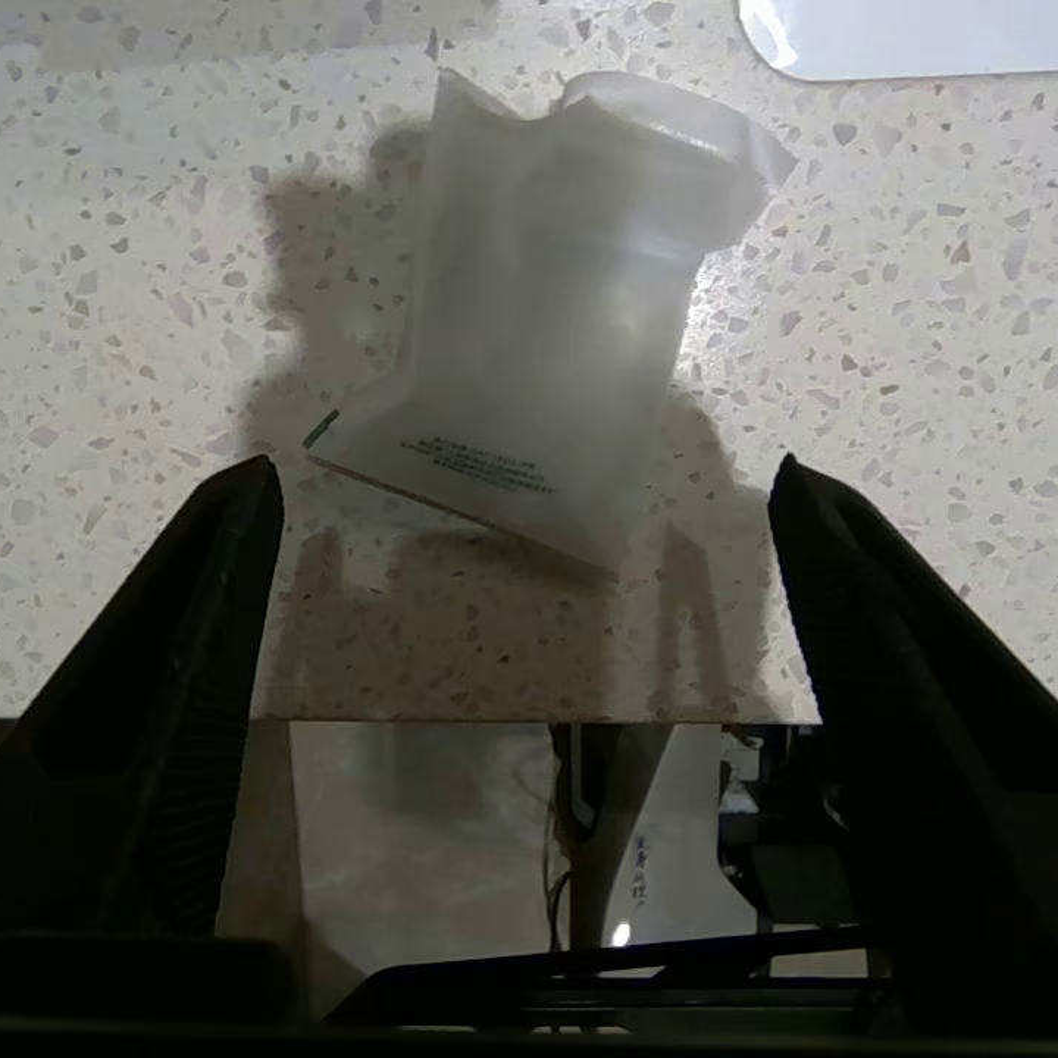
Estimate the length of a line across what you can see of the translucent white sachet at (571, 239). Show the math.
Physical size ≈ 8.3 cm
Edge pixels: (463, 518), (636, 75)
Apparent size = sqrt((636 - 463)^2 + (518 - 75)^2) = 476 px
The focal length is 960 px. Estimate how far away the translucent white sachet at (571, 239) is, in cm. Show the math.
Depth = focal length * physical size / apparent size = 960 * 8.3 / 476 = 16.7 cm
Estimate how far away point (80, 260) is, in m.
0.195
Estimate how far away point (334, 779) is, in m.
1.199
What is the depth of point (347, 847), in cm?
124.4
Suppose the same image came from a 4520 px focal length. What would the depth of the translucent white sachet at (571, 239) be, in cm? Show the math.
Depth = focal length * physical size / apparent size = 4520 * 8.3 / 476 = 78.8 cm
